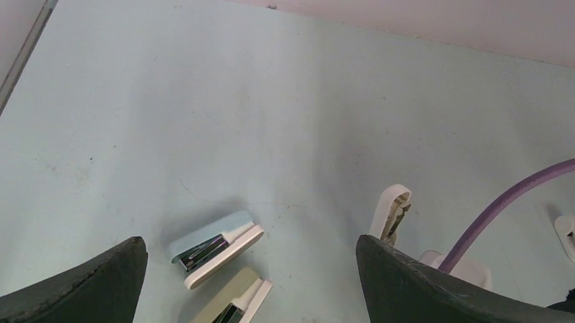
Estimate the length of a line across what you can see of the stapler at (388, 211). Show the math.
Actual size ~ 3.0 cm
Edges: (376, 206), (403, 218)
Size in the image = sqrt((403 - 376)**2 + (218 - 206)**2) = 30 px
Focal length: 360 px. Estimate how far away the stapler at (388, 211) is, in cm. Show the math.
Distance from the camera = focal length * actual size / size in the image = 360 * 3.0 / 30 = 36.0 cm
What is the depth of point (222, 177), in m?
0.450
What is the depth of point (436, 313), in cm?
8.4
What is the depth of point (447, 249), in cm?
46.1
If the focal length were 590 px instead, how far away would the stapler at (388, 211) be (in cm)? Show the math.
Distance from the camera = focal length * actual size / size in the image = 590 * 3.0 / 30 = 59.0 cm
